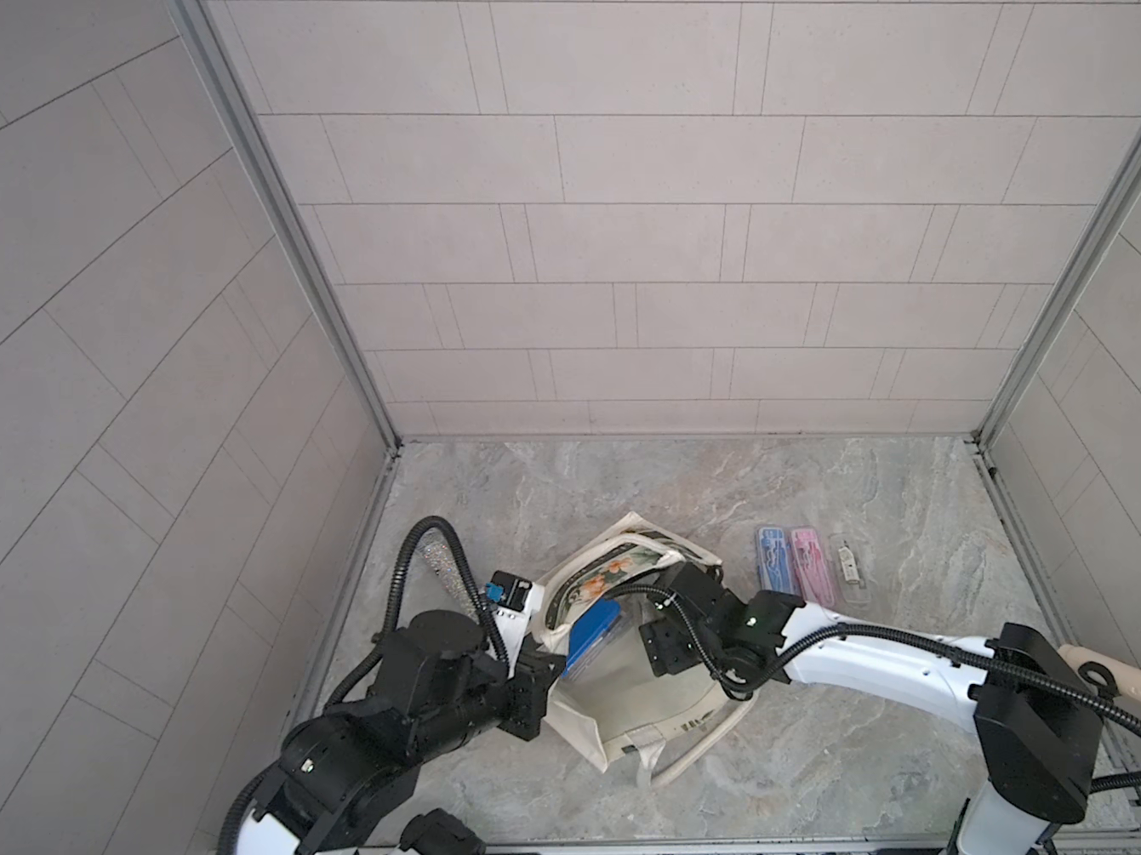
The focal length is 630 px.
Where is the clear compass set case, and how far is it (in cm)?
(850, 567), 100.9 cm
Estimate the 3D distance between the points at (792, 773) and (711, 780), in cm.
10.7
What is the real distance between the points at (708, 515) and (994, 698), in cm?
67.1
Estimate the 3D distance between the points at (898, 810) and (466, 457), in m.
0.899
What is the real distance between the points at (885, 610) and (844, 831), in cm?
32.8
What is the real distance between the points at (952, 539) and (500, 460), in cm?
81.2
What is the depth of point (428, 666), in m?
0.457
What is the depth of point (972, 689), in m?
0.463
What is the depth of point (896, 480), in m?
1.144
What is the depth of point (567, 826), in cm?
78.1
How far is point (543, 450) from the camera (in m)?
1.192
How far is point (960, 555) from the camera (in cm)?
104.1
